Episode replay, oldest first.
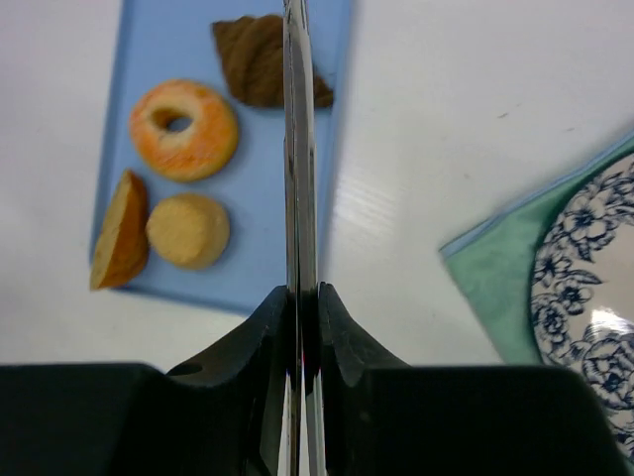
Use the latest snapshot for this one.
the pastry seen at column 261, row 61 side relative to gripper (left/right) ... Left.
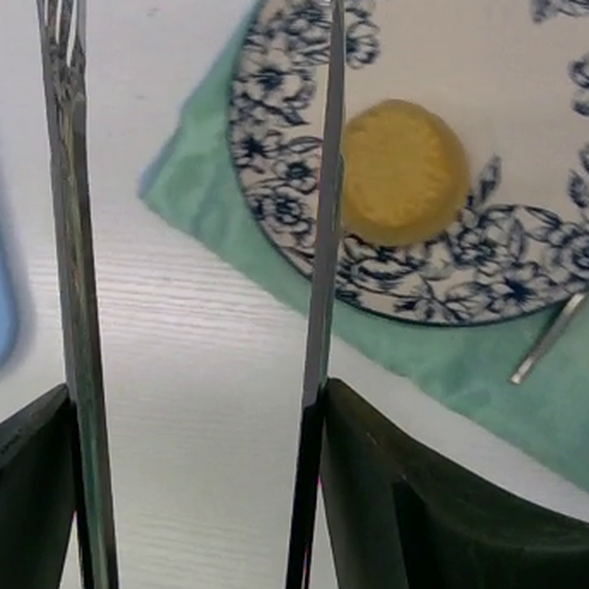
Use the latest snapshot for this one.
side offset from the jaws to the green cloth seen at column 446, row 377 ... 11.3 cm to the right.
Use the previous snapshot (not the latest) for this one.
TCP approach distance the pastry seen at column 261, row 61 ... 19.9 cm.
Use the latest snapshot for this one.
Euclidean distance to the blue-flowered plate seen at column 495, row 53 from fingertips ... 26.4 cm.
